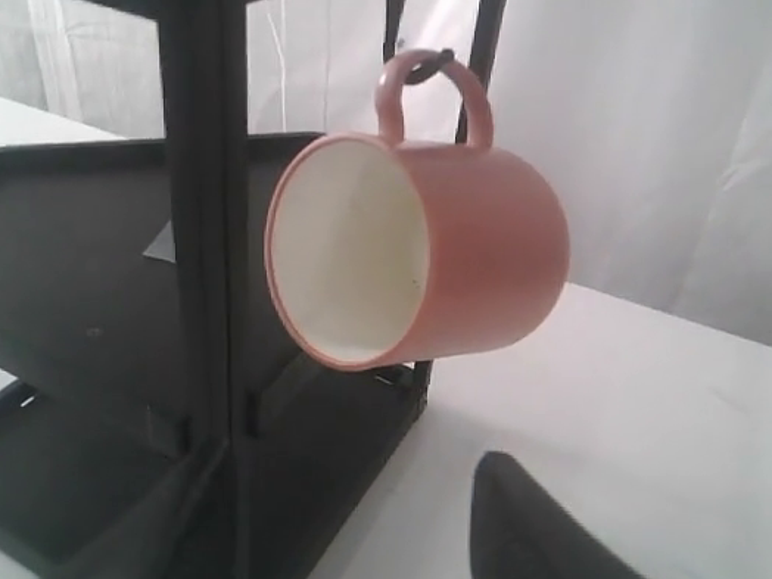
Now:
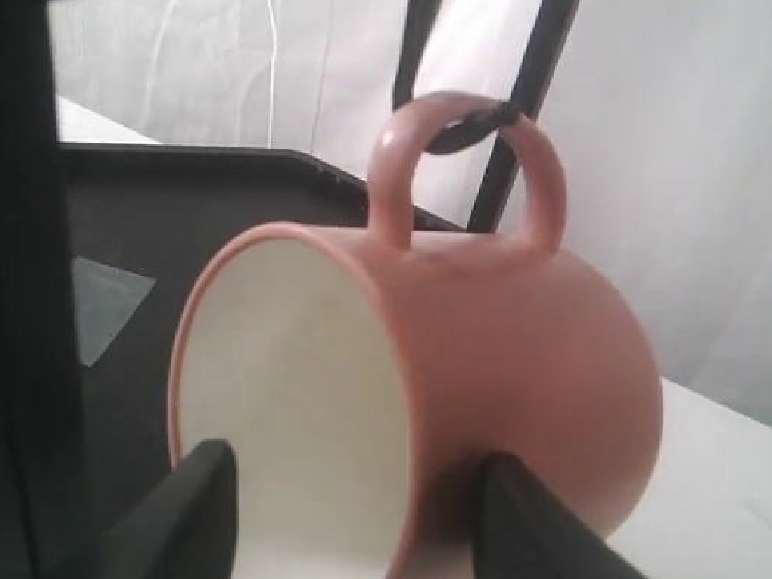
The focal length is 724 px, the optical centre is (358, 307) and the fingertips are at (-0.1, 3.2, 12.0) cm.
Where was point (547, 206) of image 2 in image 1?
[480, 122]
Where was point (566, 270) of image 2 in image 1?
[499, 157]
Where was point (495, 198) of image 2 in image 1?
[463, 135]
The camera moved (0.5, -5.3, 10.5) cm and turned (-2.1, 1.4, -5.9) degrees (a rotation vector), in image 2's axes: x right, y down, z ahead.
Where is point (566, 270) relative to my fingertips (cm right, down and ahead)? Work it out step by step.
Match in image 1: (499, 157)
Lens distortion: small
With the camera's turn undone = (499, 157) rotated by (2.1, -1.4, 5.9) degrees = (498, 144)
Shift in y = 144 − 270 = -126 px
Pixels from centre = 144 − 307 = -163 px
Depth = (focal length × move down − pixels from centre × move ahead) ÷ shift = (724 × (-5.3) − (-163) × 10.5) ÷ (-126) = (-3837.2 − (-1711.5)) ÷ (-126) = -2125.7 ÷ (-126) = 16.9 cm
Right of the camera = (x − centre x) × depth ÷ focal length = (566 − 358) × 16.9 ÷ 724 = 4.9 cm
Down from the camera = (y − centre y) × depth ÷ focal length = (270 − 307) × 16.9 ÷ 724 = -0.9 cm
From the fingertips = (right, down, depth) − fingertips = (4.9, -0.9, 16.9) − (-0.1, 3.2, 12.0) = (5.0, -4.1, 4.9) cm
Between the fingers? no
